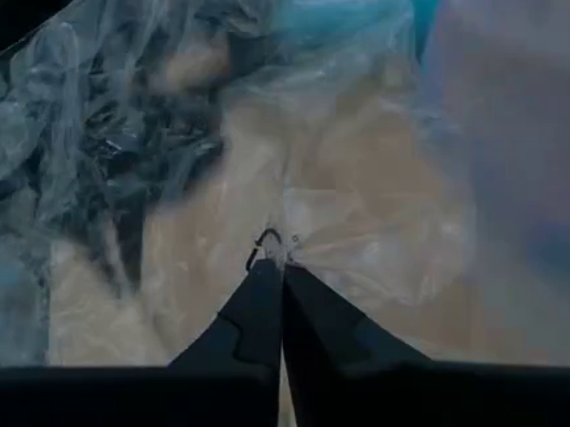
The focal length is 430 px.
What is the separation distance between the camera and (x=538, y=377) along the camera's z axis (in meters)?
0.04

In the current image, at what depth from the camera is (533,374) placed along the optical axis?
1.49 inches

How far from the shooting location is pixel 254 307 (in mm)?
78

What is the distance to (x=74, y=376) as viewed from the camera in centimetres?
3.5

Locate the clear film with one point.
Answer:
(271, 242)

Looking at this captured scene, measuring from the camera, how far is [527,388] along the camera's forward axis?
37 millimetres
